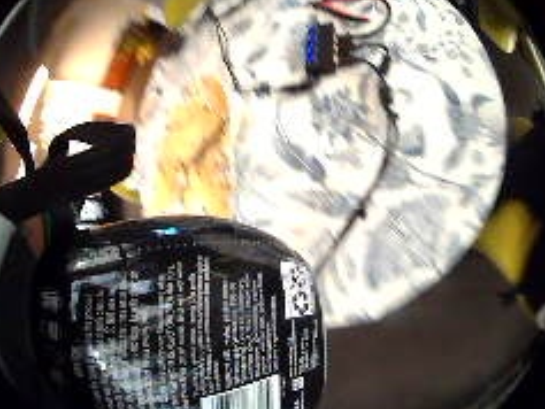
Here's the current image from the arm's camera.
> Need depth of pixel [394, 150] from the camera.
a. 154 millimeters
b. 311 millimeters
a. 154 millimeters
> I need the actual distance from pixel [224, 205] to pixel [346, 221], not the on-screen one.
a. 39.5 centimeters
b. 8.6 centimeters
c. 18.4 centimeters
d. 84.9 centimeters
c. 18.4 centimeters
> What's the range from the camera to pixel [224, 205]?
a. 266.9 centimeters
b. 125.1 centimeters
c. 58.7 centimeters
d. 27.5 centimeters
d. 27.5 centimeters
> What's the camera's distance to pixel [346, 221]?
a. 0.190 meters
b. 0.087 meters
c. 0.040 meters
a. 0.190 meters
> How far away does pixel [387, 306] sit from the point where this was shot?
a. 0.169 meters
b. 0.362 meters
a. 0.169 meters
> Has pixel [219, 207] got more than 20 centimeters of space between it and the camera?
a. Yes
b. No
a. Yes
